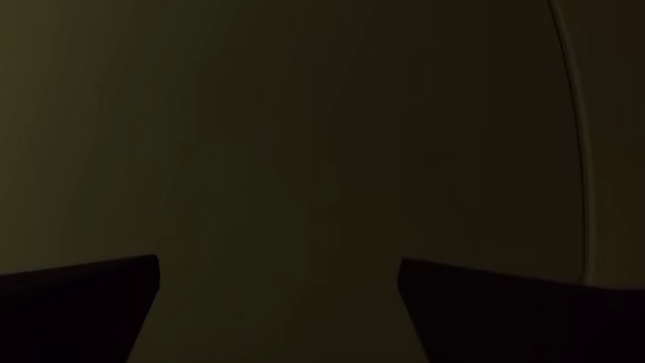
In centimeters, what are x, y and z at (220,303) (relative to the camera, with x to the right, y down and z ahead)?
(-15.8, 19.4, 56.8)

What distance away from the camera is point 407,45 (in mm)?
618

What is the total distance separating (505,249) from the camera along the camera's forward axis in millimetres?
590

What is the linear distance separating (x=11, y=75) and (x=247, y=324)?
71.3cm

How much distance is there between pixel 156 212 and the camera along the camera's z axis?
1.903 ft

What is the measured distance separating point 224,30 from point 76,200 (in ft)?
1.326

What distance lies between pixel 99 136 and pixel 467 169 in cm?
63.1

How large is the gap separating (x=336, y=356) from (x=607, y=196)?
22.36 inches

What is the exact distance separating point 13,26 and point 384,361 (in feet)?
3.396

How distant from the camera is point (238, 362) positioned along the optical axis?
1.839 ft

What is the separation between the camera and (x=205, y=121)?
59.7 centimetres

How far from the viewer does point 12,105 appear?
592 millimetres

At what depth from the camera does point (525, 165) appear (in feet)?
1.976

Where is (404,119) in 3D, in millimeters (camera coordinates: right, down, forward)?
(134, -98, 603)

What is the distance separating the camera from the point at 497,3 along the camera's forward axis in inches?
24.96

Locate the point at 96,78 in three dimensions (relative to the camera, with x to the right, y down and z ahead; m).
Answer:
(-0.414, -0.191, 0.601)

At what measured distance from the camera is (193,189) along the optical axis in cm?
58.5

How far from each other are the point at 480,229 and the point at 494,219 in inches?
1.18
